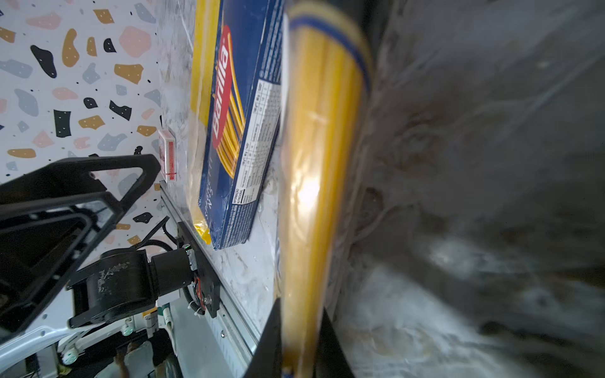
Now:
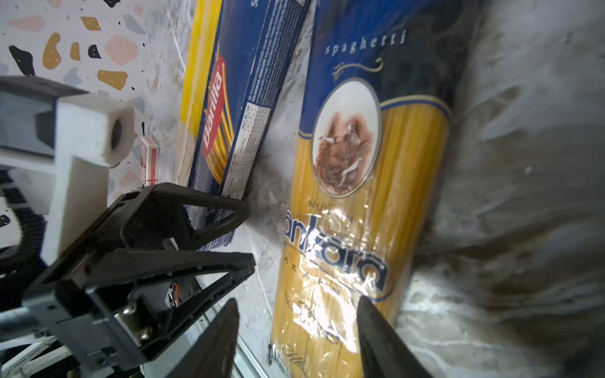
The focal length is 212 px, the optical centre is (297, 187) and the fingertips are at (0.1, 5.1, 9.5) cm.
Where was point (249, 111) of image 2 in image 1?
[261, 90]
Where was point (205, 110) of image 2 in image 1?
[213, 94]
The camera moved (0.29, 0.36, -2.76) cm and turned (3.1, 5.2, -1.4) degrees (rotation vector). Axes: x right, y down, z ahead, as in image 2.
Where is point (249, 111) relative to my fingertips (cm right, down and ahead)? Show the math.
Match in image 1: (261, 90)
Lens distortion: small
Without the rotation = (261, 90) rotated by (-3.1, -5.2, 1.4) degrees = (244, 101)
Shift in y = 101 - 111 = -10 px
Pixels from centre = 101 - 187 = -86 px
Depth = (focal length × move down - pixels from centre × move ahead) / shift = (212 × 0.36 - (-86) × (-2.76)) / (-10) = (76.32 - 237.36) / (-10) = -161.04 / (-10) = 16.1 cm
Right of the camera ≈ -3.6 cm
Down from the camera ≈ -5.4 cm
Offset = (right, down, depth) - fingertips = (-3.6, -5.4, 16.1) - (0.1, 5.1, 9.5) = (-3.7, -10.5, 6.6) cm
Between the fingers? no
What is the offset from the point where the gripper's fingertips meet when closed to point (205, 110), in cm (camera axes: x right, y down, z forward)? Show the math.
Match in image 1: (213, 94)
Lens distortion: small
Without the rotation = (213, 94) rotated by (-3.1, -5.2, 1.4) degrees = (194, 102)
Shift in x = 194 - 205 = -11 px
Pixels from centre = 194 - 297 = -103 px
Depth = (focal length × move right - pixels from centre × move ahead) / shift = (212 × 0.29 - (-103) × (-2.76)) / (-11) = (61.48 - 284.28) / (-11) = -222.8 / (-11) = 20.3 cm
Right of the camera ≈ -8.8 cm
Down from the camera ≈ -6.9 cm
Offset = (right, down, depth) - fingertips = (-8.8, -6.9, 20.3) - (0.1, 5.1, 9.5) = (-8.9, -12.0, 10.8) cm
Between the fingers? no
